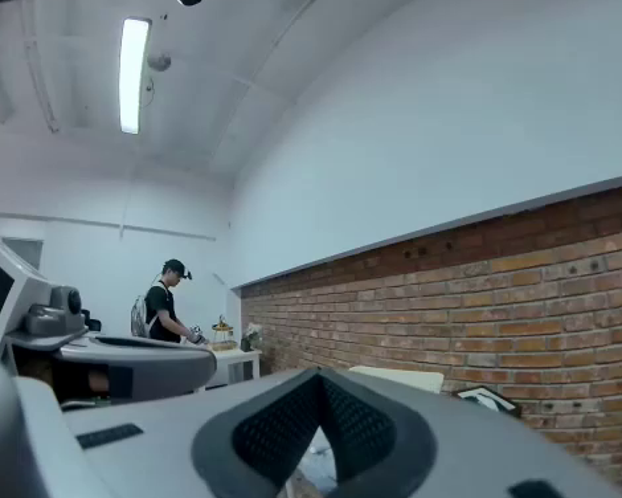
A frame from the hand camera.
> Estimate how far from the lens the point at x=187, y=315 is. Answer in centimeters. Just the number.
213.6
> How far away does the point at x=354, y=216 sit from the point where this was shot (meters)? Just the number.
0.966
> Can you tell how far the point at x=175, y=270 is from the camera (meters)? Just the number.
1.654
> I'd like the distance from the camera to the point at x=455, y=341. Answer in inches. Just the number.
23.9
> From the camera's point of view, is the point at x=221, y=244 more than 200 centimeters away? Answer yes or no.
Yes.
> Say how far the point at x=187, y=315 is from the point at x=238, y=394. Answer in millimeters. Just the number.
2633
